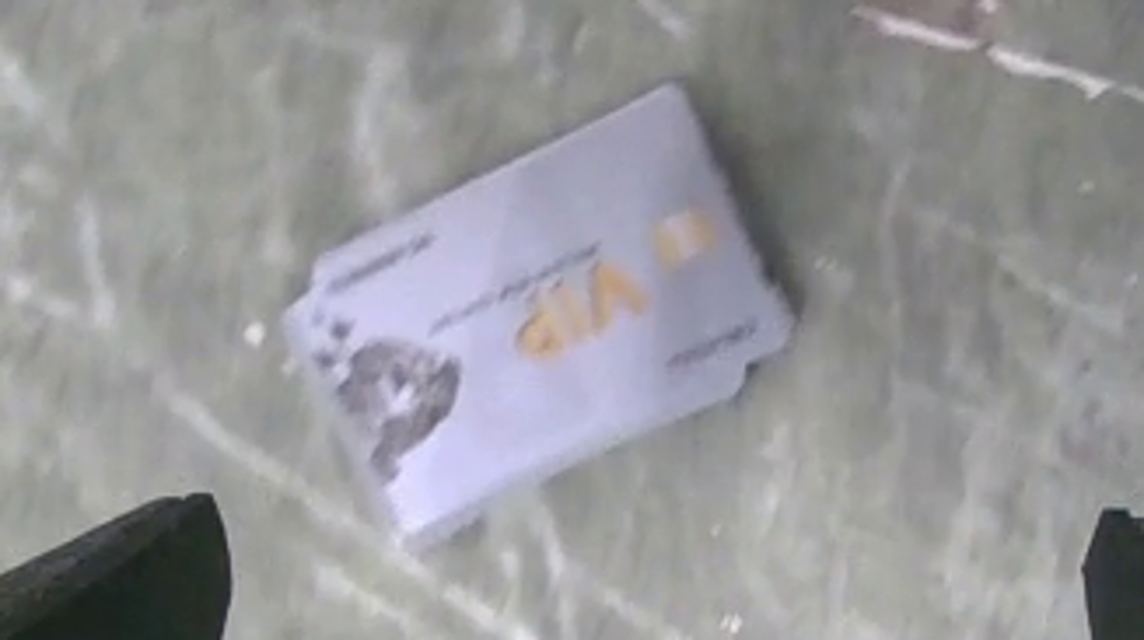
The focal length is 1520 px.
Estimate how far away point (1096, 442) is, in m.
0.294
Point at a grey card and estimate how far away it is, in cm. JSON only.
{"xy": [558, 313], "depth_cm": 29.9}
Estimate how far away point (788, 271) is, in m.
0.301
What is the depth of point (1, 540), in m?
0.345
